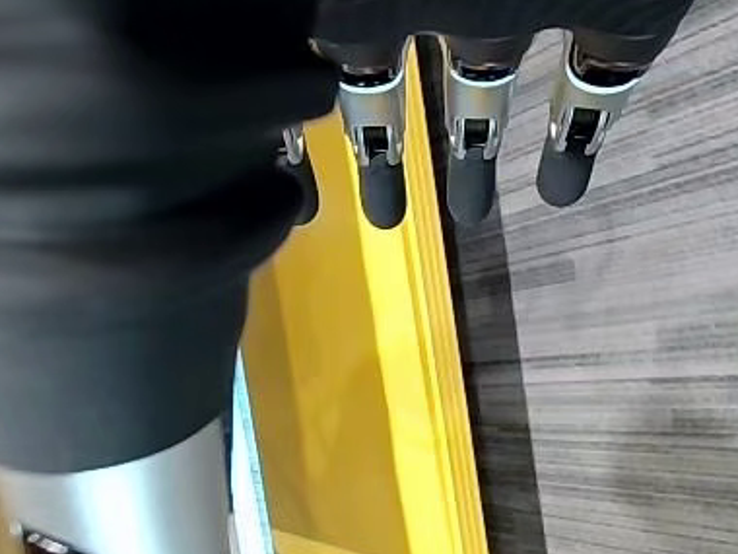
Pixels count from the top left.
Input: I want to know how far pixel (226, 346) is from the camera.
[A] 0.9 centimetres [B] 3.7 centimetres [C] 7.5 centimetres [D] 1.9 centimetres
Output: C
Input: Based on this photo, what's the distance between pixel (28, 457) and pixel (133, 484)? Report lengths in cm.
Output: 1.1 centimetres
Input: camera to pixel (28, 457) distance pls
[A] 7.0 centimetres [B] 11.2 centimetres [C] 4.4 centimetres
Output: A
